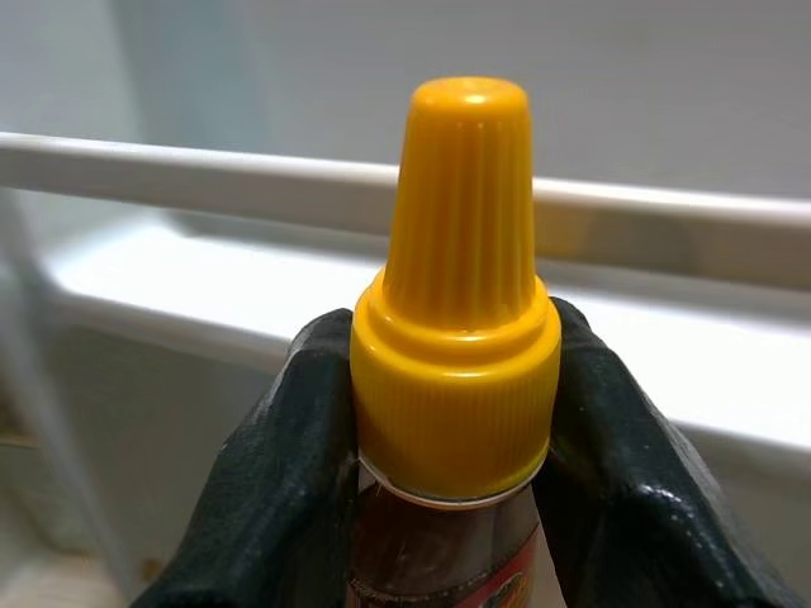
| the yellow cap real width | 2.3 cm |
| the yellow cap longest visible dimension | 5.3 cm |
